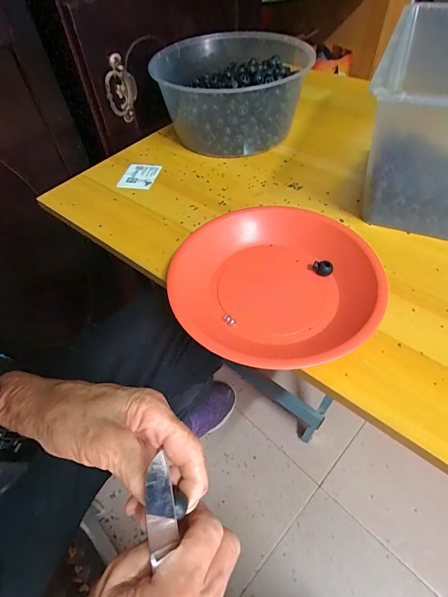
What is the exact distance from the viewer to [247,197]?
17.67 inches

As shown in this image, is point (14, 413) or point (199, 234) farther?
point (199, 234)

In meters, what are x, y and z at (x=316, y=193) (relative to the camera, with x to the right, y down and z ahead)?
(0.120, -0.136, 0.437)

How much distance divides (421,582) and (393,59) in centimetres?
82.2

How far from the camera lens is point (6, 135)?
0.54 metres

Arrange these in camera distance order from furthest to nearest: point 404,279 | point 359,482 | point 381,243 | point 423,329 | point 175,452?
point 359,482
point 381,243
point 404,279
point 423,329
point 175,452

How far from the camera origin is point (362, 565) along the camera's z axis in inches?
23.13

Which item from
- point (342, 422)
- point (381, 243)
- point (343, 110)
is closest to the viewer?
point (381, 243)

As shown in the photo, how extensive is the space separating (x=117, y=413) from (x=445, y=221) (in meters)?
0.36

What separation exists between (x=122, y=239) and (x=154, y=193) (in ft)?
0.32

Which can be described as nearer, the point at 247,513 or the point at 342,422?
the point at 247,513

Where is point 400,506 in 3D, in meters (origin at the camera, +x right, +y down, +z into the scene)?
(0.333, 0.394, 0.637)

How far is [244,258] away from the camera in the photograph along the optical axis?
372 mm

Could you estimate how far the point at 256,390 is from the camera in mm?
784

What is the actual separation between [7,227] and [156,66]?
393mm

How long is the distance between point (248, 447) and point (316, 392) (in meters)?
0.20

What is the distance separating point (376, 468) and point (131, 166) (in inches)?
28.51

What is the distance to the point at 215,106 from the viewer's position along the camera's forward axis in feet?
1.48

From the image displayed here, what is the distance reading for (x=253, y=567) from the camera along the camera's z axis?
0.59 metres

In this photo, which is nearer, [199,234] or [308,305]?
[308,305]

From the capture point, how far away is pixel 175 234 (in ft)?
1.32

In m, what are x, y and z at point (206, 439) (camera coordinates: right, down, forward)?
(-0.038, 0.304, 0.727)

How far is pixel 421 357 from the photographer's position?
28.6cm
